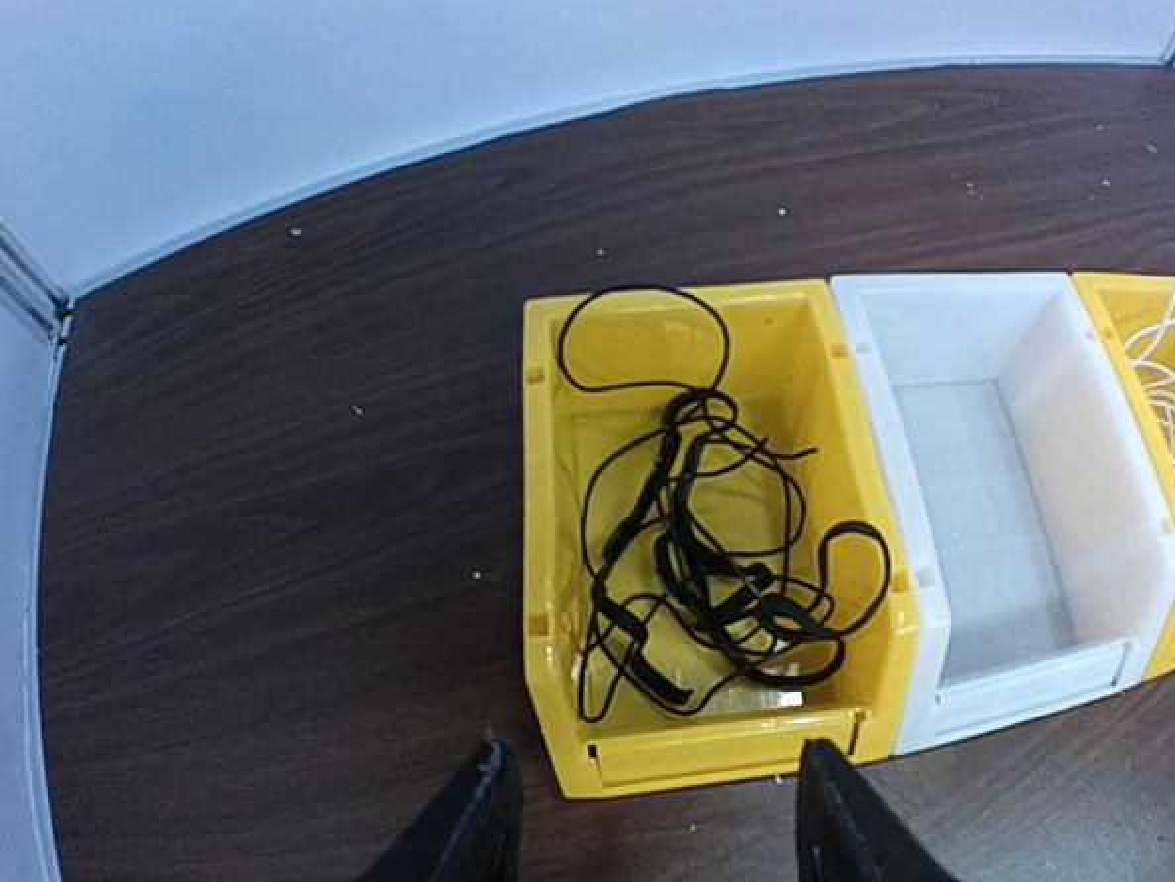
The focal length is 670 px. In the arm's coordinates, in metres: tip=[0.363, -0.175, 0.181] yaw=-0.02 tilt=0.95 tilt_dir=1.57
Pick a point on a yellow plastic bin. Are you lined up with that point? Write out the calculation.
Yellow plastic bin: pixel (789, 381)
Going straight down, the gripper lands at: (662, 777)
Error right in the image ≈ 0.054 m
Error up in the image ≈ 0.157 m
Image right, in the arm's axes = (cos(yaw), sin(yaw)) = (cos(-0.02), sin(-0.02)) = (1.000, -0.020)
Image up, in the arm's axes = (-sin(yaw), cos(yaw)) = (0.020, 1.000)
Move = error right × image right + error up × image up = 0.054 × (1.000, -0.020) + 0.157 × (0.020, 1.000) = (0.057, 0.156) m
Target = tip + move = (0.363, -0.175) + (0.057, 0.156) = (0.420, -0.019) m
Distance to move = √(0.057² + 0.156²) = 0.166 m
Lined up (within 0.02 m)? 0.166 ≥ 0.02, so no
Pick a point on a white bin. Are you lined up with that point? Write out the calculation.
White bin: pixel (1045, 559)
Going straight down, the gripper lands at: (662, 777)
Error right in the image ≈ 0.182 m
Error up in the image ≈ 0.086 m
Image right, in the arm's axes = (cos(yaw), sin(yaw)) = (cos(-0.02), sin(-0.02)) = (1.000, -0.020)
Image up, in the arm's axes = (-sin(yaw), cos(yaw)) = (0.020, 1.000)
Move = error right × image right + error up × image up = 0.182 × (1.000, -0.020) + 0.086 × (0.020, 1.000) = (0.184, 0.082) m
Target = tip + move = (0.363, -0.175) + (0.184, 0.082) = (0.547, -0.093) m
Distance to move = √(0.184² + 0.082²) = 0.201 m
Lined up (within 0.02 m)? 0.201 ≥ 0.02, so no
